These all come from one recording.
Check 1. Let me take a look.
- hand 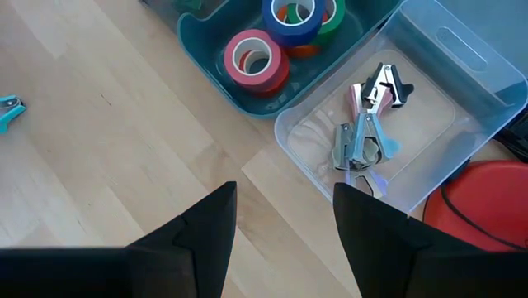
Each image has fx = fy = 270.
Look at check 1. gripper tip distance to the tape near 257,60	25 centimeters
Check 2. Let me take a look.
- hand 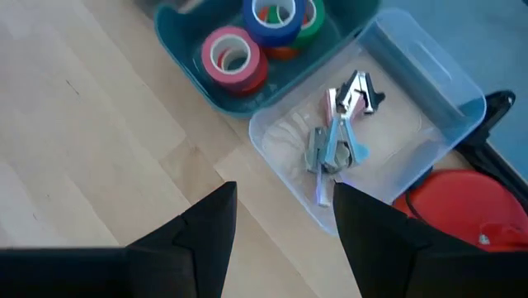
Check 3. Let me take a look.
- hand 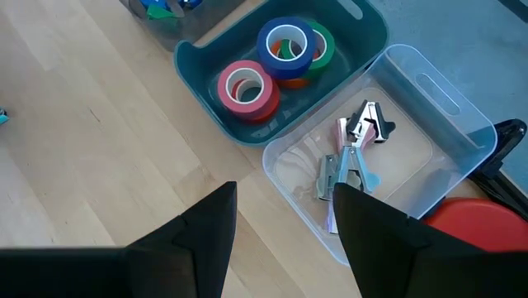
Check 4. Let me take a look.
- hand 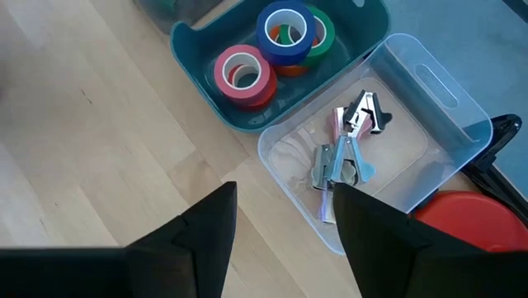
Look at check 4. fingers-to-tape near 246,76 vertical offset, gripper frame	up by 2 centimeters
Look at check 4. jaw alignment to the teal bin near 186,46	left by 9 centimeters and up by 6 centimeters
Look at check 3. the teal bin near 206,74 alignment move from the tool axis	left by 8 centimeters and up by 2 centimeters
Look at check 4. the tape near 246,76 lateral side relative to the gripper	left
